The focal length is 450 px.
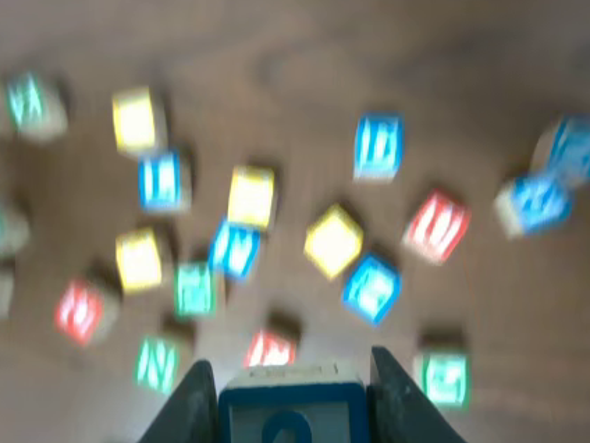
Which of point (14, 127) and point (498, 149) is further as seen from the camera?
point (14, 127)

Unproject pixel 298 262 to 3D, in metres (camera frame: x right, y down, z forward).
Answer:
(0.002, 0.031, 0.341)

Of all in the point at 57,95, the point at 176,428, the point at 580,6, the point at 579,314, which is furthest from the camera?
the point at 57,95

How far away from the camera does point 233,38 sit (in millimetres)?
364

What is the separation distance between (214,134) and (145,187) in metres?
0.071

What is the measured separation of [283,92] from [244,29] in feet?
0.206

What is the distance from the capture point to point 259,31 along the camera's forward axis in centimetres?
36.3

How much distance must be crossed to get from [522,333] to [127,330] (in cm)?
29.3

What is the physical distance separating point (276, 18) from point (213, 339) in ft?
0.844

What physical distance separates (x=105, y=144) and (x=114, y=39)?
9.0cm

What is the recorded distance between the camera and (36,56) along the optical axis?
1.245 feet

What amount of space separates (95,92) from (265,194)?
0.179 meters

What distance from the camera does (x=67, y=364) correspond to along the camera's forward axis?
350 mm

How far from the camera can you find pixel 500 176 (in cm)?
33.4

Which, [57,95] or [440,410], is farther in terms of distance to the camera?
[57,95]

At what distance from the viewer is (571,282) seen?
323 mm

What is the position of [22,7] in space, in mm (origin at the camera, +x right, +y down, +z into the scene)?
(-239, -188, 386)

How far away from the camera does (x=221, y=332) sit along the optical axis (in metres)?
0.341

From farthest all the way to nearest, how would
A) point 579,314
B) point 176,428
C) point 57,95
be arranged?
point 57,95 → point 579,314 → point 176,428

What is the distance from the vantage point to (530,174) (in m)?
0.332

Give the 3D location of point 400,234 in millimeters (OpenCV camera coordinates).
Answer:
(77, 10, 336)

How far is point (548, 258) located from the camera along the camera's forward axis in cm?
32.6

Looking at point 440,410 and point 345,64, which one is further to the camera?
point 345,64
